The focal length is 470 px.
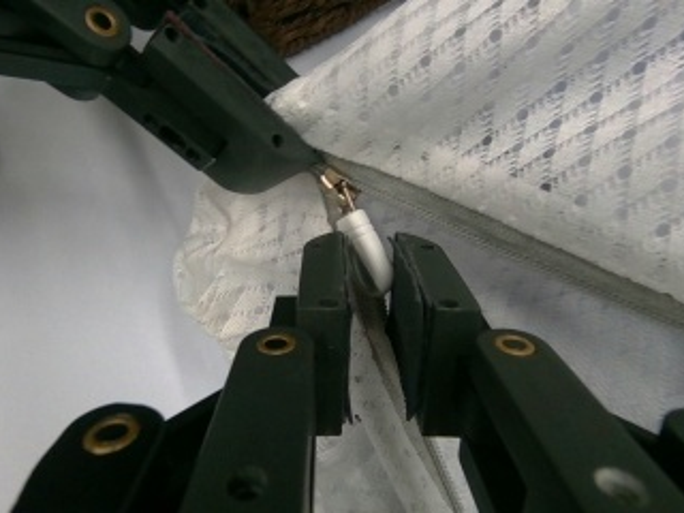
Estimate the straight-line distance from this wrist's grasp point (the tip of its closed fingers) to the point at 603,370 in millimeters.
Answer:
65

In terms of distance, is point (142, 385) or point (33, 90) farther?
point (33, 90)

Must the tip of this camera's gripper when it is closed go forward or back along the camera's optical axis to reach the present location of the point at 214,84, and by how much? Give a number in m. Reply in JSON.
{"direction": "back", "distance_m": 0.025}

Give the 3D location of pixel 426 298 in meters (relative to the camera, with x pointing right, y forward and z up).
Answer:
(0.013, 0.071, -0.006)

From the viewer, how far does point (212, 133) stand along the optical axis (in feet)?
0.308

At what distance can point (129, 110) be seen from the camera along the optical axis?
0.088 metres

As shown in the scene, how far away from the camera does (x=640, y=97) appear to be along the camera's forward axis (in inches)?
3.32

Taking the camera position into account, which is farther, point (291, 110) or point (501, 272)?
point (501, 272)

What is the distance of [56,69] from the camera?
8.0 cm

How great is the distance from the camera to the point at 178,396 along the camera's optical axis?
0.124m

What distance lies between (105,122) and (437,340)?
0.146 metres

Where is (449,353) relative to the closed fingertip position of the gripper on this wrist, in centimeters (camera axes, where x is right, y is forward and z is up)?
(1.0, -4.4, -0.8)

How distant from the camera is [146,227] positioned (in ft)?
0.472

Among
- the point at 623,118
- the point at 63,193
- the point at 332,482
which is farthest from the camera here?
the point at 63,193

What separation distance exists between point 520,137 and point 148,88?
72 millimetres

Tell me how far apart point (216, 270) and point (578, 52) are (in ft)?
0.331

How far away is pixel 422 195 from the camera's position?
0.322 ft

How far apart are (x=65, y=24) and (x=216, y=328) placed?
80 mm

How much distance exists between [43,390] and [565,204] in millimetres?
139

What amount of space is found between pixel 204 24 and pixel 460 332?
0.081 metres

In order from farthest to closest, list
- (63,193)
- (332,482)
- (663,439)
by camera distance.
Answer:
(63,193)
(332,482)
(663,439)

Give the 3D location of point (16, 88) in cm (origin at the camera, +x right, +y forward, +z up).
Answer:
(-12.1, 16.7, 6.2)

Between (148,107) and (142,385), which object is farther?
(142,385)

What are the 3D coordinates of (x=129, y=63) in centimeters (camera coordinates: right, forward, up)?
(-4.0, 8.5, 3.6)

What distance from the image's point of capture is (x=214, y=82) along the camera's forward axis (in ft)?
0.289

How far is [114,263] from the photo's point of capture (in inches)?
5.49

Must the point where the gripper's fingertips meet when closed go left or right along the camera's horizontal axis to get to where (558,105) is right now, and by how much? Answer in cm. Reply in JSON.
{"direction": "right", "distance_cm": 3.6}
